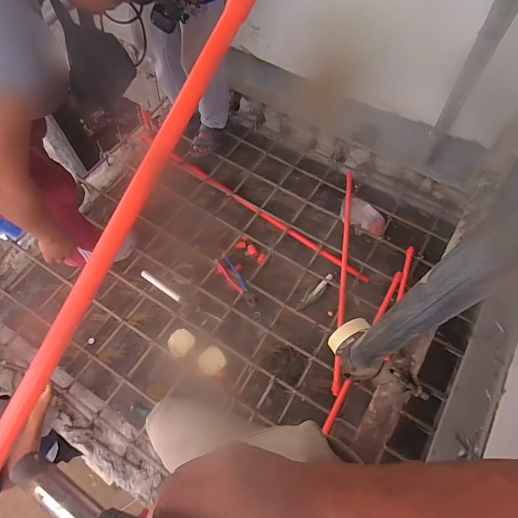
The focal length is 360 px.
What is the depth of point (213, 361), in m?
1.305
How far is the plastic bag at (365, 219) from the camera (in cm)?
154.9
